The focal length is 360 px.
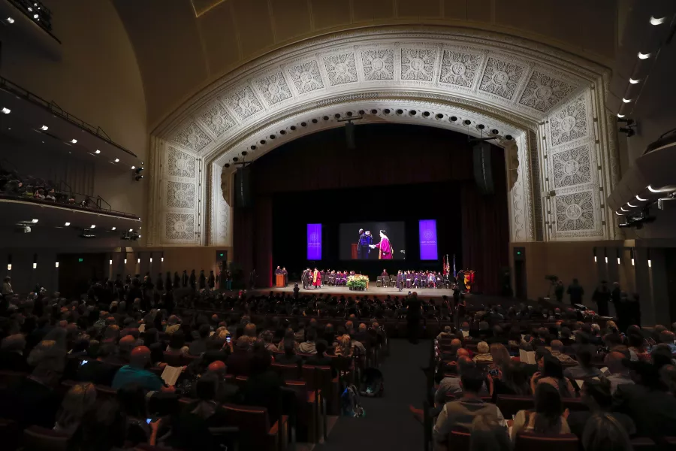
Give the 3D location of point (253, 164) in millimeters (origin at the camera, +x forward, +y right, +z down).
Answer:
(20812, -4881, -3493)

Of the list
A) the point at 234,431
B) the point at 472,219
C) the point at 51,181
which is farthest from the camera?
the point at 472,219

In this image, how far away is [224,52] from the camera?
15555 millimetres

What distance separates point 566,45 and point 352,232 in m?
13.5

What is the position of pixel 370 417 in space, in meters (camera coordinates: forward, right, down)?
(4.72, 0.43, 2.52)

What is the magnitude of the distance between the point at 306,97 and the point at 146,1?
7.37 meters

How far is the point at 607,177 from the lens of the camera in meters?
11.8

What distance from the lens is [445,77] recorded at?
14.8 meters

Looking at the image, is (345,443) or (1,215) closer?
(345,443)

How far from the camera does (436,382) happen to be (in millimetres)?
4391

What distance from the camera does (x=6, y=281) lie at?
10336mm

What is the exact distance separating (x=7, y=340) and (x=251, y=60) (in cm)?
1420

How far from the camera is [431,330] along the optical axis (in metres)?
9.89

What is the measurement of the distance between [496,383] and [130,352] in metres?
3.87

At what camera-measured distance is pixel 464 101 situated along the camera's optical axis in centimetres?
1526

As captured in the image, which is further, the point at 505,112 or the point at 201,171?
the point at 201,171

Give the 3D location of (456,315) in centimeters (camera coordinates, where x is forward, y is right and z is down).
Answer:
(1132, 372, 282)

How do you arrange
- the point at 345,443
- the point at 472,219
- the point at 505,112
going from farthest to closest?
the point at 472,219
the point at 505,112
the point at 345,443

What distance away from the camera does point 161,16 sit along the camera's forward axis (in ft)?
49.2

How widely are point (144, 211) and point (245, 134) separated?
6049 millimetres

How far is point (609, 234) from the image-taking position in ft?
38.9

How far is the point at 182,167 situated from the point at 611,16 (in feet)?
58.9
